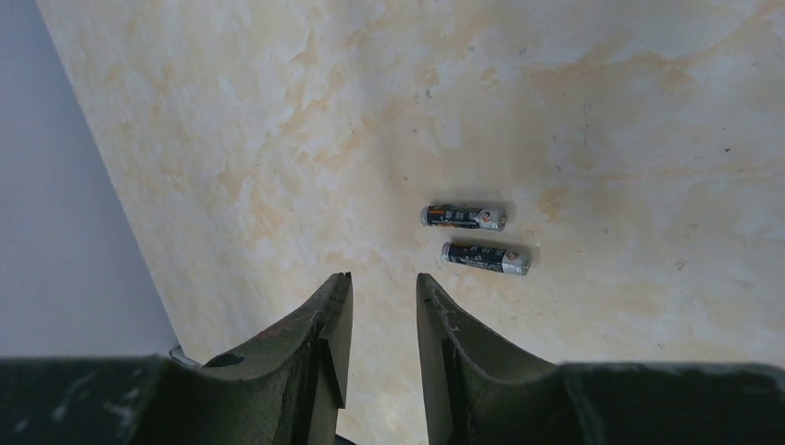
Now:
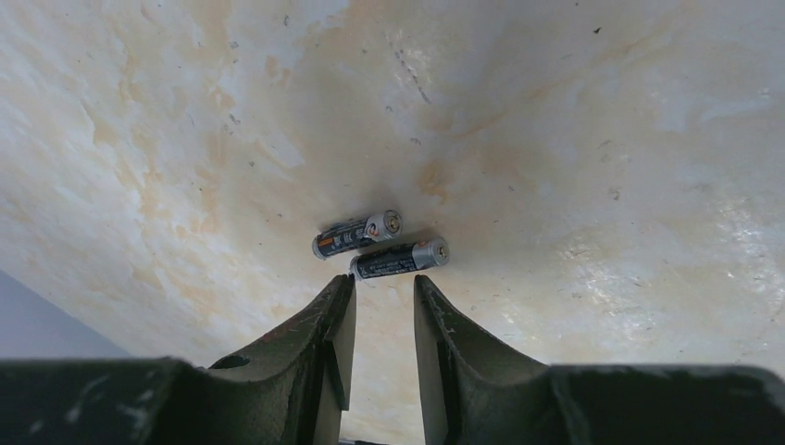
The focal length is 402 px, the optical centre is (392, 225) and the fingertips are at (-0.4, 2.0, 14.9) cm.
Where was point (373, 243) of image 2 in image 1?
[478, 228]
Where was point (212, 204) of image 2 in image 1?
[353, 146]
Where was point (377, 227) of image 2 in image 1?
[491, 215]
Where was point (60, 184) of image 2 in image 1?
[227, 77]
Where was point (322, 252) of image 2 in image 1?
[428, 218]
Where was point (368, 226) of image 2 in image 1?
[483, 213]
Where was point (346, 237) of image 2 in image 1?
[458, 214]
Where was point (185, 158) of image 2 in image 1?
[361, 104]
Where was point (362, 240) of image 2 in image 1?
[471, 221]
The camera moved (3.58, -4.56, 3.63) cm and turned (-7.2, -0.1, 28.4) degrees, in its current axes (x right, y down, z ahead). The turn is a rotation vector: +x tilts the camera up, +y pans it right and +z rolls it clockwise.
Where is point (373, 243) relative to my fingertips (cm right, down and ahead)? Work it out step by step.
In image 1: (478, 228)
Lens distortion: small
Corrected for the turn = (478, 228) rotated by (7.2, 0.1, -28.4) degrees = (458, 137)
Disparity in y = 137 - 243 = -106 px
Pixels from centre = 137 - 225 = -88 px
Depth = (focal length * move down - pixels from centre * move ahead) / disparity = (402 * (-4.56) - (-88) * 3.63) / (-106) = (-1833.12 - (-319.44)) / (-106) = -1513.68 / (-106) = 14.3 cm
Right of the camera = (x - centre x) * depth / focal length = (373 - 392) * 14.3 / 402 = -0.7 cm
Down from the camera = (y - centre y) * depth / focal length = (243 - 225) * 14.3 / 402 = 0.6 cm
Offset = (right, down, depth) - fingertips = (-0.7, 0.6, 14.3) - (-0.4, 2.0, 14.9) = (-0.3, -1.4, -0.6) cm
Between the fingers? maybe
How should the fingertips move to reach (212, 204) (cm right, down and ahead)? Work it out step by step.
In image 1: (353, 146)
Lens distortion: small
Corrected for the turn = (353, 146) rotated by (7.2, 0.1, -28.4) degrees = (306, 123)
Disparity in x = 306 - 212 = 94 px
Pixels from centre = 306 - 392 = -86 px
Depth = (focal length * move right - pixels from centre * move ahead) / disparity = (402 * 3.58 - (-86) * 3.63) / 94 = (1439.16 - (-312.18)) / 94 = 1751.34 / 94 = 18.6 cm
Right of the camera = (x - centre x) * depth / focal length = (212 - 392) * 18.6 / 402 = -8.3 cm
Down from the camera = (y - centre y) * depth / focal length = (204 - 225) * 18.6 / 402 = -1.0 cm
Offset = (right, down, depth) - fingertips = (-8.3, -1.0, 18.6) - (-0.4, 2.0, 14.9) = (-7.9, -3.0, 3.7) cm
Between the fingers? no
